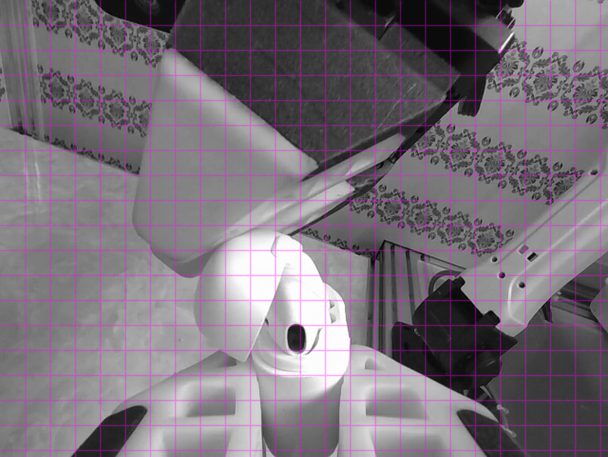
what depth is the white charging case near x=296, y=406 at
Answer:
0.072 meters.
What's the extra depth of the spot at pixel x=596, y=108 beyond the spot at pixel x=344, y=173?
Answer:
0.451 meters.
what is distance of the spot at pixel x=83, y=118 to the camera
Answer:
0.711 meters.
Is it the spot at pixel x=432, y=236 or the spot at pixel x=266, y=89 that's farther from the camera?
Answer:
The spot at pixel x=432, y=236.
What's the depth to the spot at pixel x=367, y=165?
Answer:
0.092 meters.
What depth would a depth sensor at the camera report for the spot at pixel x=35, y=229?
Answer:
0.487 meters.
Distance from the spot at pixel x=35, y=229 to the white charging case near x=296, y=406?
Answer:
0.541 meters.
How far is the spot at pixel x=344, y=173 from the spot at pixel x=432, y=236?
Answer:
0.649 meters.
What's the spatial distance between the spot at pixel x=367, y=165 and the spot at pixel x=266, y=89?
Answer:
0.034 meters.
